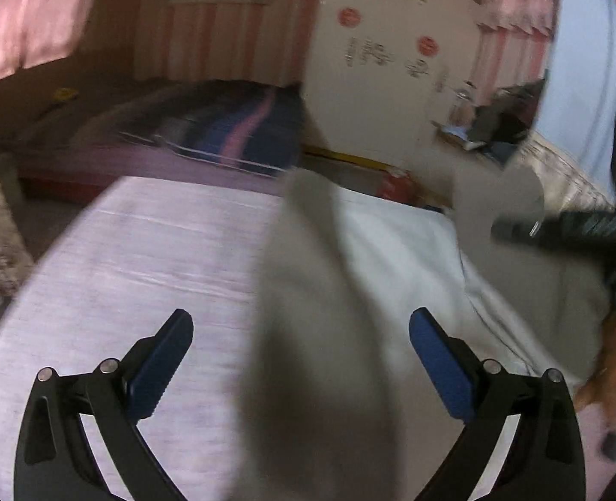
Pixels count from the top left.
the point at <234, 215> depth (from camera) ... 1.1 feet
estimated 3D distance, the point at <234, 215> to the point at <235, 30> ... 9.7 feet
the point at <98, 235> z-depth ... 0.8 feet
depth at the point at <441, 82> ... 6.3 feet
nearest pick (the point at <190, 113>, the point at <438, 64>) ... the point at <190, 113>
depth of the point at <147, 431> ... 0.4 feet
